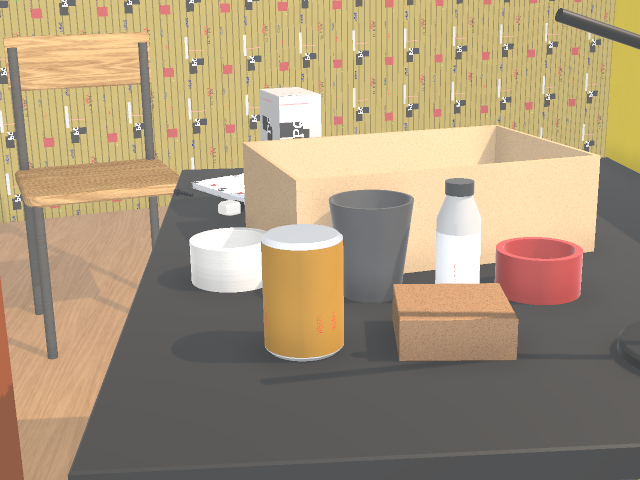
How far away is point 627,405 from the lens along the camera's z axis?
735mm

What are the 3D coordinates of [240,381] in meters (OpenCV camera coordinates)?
(-0.068, 0.121, 0.791)

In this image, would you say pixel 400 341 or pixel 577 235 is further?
pixel 577 235

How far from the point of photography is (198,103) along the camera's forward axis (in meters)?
4.19

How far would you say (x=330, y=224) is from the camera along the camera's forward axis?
102.7cm

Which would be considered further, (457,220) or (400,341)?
(457,220)

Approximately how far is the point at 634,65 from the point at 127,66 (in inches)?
66.27

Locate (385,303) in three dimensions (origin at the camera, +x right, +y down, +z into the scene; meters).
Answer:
(0.069, 0.067, 0.973)

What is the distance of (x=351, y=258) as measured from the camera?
3.161 feet

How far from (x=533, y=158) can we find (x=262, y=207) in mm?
377

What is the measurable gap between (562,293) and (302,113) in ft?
1.52

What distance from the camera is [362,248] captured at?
953mm

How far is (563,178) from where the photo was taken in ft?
3.62

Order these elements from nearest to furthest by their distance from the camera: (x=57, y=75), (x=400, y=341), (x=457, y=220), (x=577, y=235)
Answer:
(x=400, y=341), (x=457, y=220), (x=577, y=235), (x=57, y=75)

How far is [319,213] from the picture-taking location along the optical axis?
1.02 meters

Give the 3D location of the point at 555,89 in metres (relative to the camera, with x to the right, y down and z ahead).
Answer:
(1.242, -0.794, 4.877)

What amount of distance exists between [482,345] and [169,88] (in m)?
3.49

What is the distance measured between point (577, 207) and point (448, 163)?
26.0cm

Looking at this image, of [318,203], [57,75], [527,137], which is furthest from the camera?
[57,75]

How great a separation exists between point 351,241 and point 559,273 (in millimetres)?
217

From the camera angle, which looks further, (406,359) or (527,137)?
(527,137)

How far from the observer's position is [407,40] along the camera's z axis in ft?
14.74

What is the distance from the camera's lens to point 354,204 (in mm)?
1017
